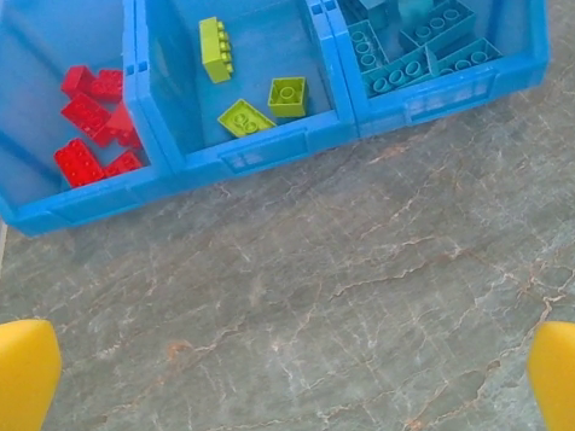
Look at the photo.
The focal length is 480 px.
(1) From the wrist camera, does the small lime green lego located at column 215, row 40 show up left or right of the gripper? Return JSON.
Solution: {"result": "left"}
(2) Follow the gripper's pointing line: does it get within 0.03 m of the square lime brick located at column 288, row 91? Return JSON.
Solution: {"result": false}
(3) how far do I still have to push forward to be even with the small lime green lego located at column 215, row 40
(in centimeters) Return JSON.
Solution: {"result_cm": 41.9}
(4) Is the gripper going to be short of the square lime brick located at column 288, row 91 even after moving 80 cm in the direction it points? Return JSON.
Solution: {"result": false}
